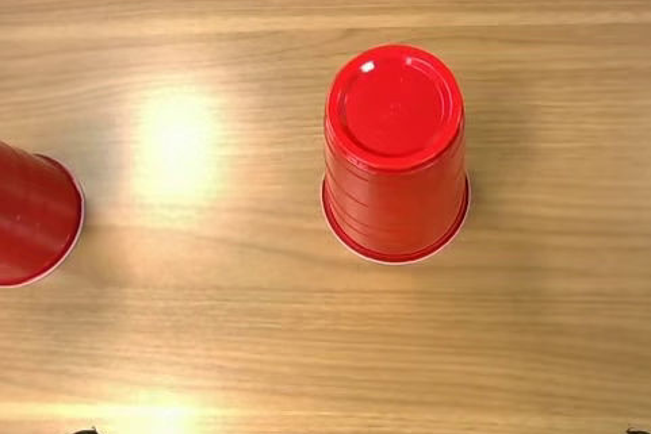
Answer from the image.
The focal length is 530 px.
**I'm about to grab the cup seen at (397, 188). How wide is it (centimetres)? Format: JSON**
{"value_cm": 6.7}

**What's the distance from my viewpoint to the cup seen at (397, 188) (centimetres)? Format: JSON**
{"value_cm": 24.5}

